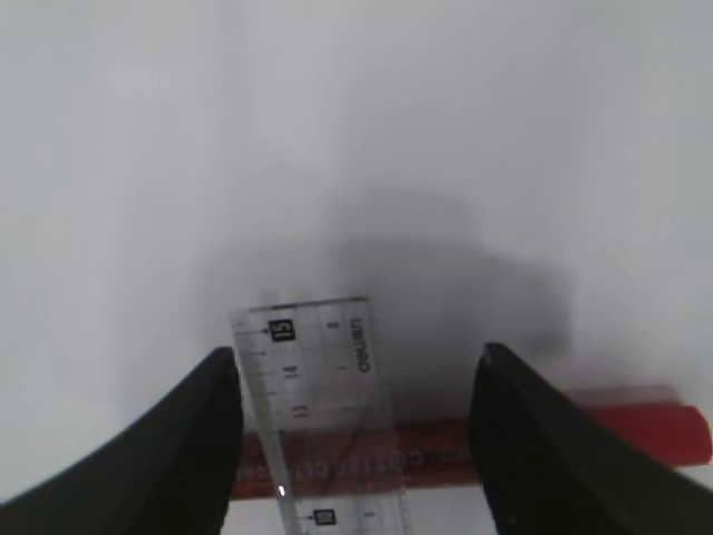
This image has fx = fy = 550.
Which sits in front relative to the camera, point (1,347) or point (676,98)?
Point (676,98), by the look of it.
Is the gap between the camera and point (332,418) smaller than 3.4 inches? (Y/N)
N
what depth is point (392,109) at
4.6 inches, roughly.
Depth to point (155,163), please.
Estimated at 4.9 inches.
Please report the distance between the lens and point (437,458).
Approximately 4.9 inches.
Q: distance between point (392,109) and point (437,458)?
approx 3.1 inches
